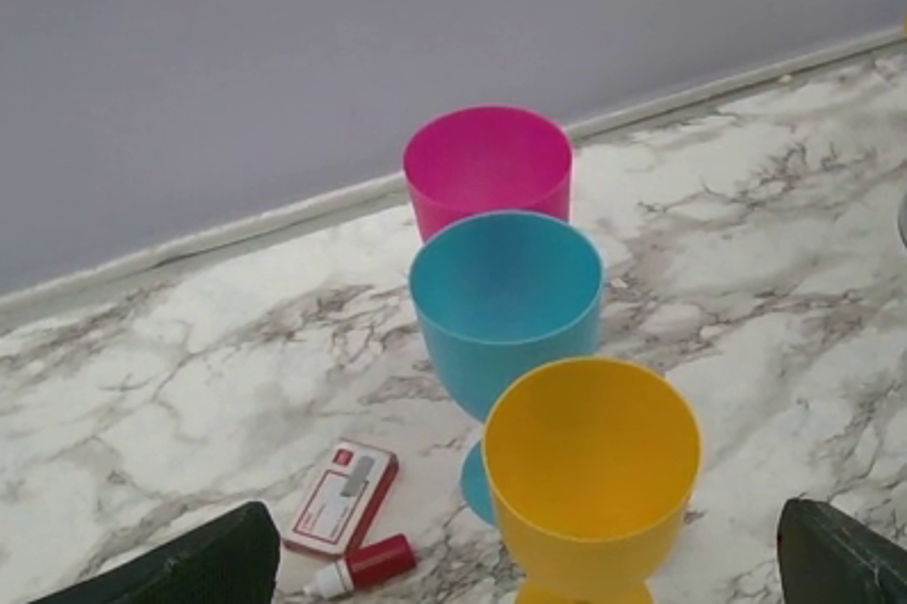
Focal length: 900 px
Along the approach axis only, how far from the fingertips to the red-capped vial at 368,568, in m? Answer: 0.158 m
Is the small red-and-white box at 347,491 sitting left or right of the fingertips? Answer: Left
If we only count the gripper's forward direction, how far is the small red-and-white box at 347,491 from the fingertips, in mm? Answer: 206 mm
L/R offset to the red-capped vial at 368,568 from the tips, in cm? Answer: Left by 9.8 cm
